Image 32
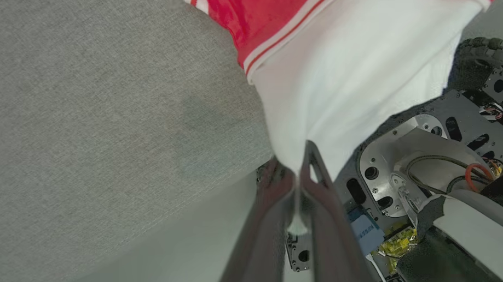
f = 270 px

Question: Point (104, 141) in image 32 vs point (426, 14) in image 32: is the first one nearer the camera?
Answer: nope

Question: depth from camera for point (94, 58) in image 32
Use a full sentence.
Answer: Point (94, 58) in image 32 is at a depth of 20.4 centimetres.

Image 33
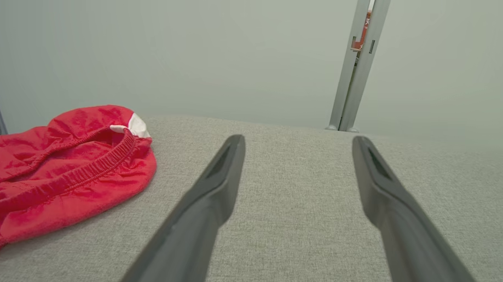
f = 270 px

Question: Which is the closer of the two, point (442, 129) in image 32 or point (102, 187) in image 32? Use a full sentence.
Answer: Between point (102, 187) in image 32 and point (442, 129) in image 32, the nearer to the camera turns out to be point (102, 187) in image 32.

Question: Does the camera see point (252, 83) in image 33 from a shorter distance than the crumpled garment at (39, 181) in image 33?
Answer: nope

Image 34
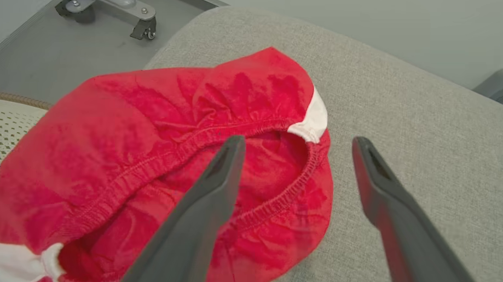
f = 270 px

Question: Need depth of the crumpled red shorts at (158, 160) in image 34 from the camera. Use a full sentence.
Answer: The scene depth at the crumpled red shorts at (158, 160) in image 34 is 20.3 centimetres.

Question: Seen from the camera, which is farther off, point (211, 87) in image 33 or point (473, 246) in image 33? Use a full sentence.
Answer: Out of point (211, 87) in image 33 and point (473, 246) in image 33, the one further from the camera is point (211, 87) in image 33.

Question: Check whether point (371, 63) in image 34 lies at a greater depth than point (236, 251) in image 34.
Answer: yep

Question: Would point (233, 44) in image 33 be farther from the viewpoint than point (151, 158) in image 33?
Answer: yep

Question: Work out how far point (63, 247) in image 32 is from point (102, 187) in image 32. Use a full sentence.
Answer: Point (102, 187) in image 32 lies at a distance from point (63, 247) in image 32 of about 7.6 centimetres.

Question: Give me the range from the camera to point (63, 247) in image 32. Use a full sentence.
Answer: Point (63, 247) in image 32 appears at a camera distance of 26.7 centimetres.

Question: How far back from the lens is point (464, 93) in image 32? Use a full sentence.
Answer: The camera is separated from point (464, 93) in image 32 by 47.0 centimetres.

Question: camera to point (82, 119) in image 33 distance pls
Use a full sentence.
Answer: The range from the camera to point (82, 119) in image 33 is 34.6 centimetres.

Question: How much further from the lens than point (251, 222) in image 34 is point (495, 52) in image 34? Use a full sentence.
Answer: The difference in camera distance, point (495, 52) in image 34 minus point (251, 222) in image 34, is 28.0 centimetres.

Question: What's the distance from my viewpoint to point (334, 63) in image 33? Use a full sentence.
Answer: The distance between the lens and point (334, 63) in image 33 is 69.9 centimetres.

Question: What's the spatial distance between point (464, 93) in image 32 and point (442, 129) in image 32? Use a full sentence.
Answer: Going straight from point (464, 93) in image 32 to point (442, 129) in image 32 covers 8.3 centimetres.

